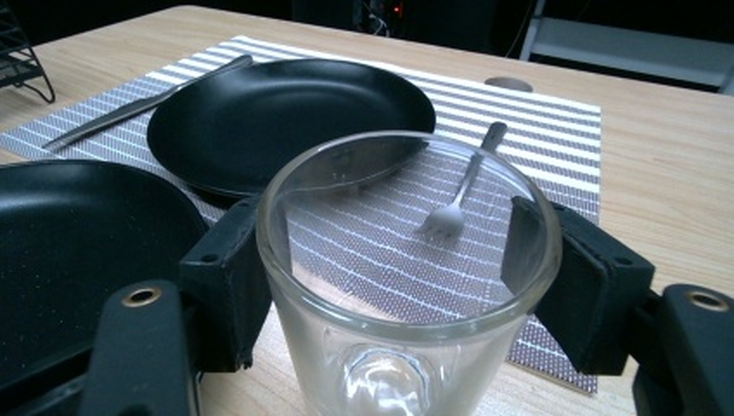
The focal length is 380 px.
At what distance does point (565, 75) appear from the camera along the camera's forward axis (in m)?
0.422

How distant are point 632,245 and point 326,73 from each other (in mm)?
282

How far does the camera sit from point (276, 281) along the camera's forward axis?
0.225 feet

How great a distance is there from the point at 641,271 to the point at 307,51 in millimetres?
464

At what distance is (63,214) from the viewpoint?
0.204 m

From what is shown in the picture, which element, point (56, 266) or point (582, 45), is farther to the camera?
point (582, 45)

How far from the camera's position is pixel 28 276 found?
17.6cm

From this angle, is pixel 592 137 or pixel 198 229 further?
pixel 592 137

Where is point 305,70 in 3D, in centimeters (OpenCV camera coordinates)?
(-5.8, -13.4, 36.1)

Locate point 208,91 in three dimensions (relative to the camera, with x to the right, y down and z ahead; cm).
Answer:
(-13.7, -10.3, 32.6)

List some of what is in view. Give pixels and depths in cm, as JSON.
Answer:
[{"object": "grey striped placemat", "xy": [554, 130], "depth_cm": 32.3}, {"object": "steel fork", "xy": [459, 196], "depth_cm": 11.1}]

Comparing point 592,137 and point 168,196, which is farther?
point 592,137

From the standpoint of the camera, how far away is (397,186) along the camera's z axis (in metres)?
0.118

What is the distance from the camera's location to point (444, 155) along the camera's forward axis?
10.8 centimetres

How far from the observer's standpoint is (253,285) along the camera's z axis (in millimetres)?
83

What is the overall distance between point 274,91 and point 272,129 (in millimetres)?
67

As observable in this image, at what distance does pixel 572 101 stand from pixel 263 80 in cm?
30.1

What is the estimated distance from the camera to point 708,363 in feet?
0.170
